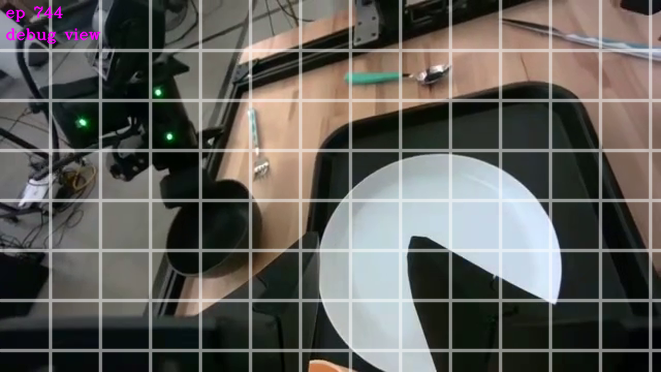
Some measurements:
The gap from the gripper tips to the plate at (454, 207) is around 33.4 centimetres.
